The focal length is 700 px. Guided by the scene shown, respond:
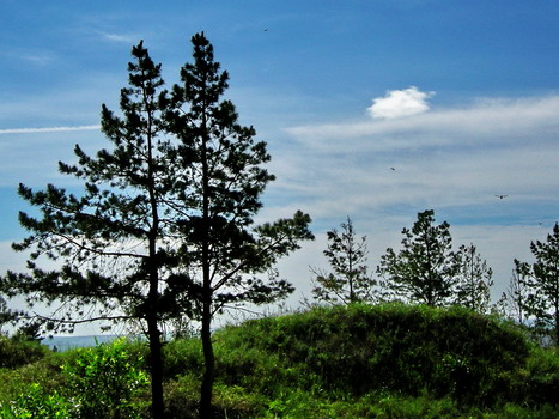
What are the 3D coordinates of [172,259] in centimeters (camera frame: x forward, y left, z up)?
(1014, 151, -70)

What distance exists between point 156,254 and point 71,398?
2314 mm

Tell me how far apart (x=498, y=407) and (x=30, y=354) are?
9187 mm

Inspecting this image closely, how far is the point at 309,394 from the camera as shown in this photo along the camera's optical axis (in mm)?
12912

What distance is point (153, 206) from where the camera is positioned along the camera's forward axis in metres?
9.96

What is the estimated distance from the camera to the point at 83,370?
883cm

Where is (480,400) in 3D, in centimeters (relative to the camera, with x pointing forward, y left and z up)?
(1287, -371, -351)

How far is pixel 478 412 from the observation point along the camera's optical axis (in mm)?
12386

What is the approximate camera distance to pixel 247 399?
40.2 feet

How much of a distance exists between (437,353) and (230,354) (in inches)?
164

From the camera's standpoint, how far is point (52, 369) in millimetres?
13510

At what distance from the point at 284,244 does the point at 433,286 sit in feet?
31.7

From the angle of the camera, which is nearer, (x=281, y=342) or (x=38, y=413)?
(x=38, y=413)

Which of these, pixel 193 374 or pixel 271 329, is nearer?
pixel 193 374

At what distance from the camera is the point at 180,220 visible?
1012cm

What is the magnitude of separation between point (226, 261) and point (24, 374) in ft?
17.7

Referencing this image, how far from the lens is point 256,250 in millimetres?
10640

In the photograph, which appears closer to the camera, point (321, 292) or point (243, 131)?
point (243, 131)

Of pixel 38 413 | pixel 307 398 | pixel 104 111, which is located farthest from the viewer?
pixel 307 398

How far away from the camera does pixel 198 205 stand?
10301 mm

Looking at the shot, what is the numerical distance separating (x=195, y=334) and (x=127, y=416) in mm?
5941

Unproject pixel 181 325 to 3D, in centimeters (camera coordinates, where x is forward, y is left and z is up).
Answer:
(1075, 146, -173)

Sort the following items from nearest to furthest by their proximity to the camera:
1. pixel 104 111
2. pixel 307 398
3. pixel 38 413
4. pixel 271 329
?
pixel 38 413, pixel 104 111, pixel 307 398, pixel 271 329
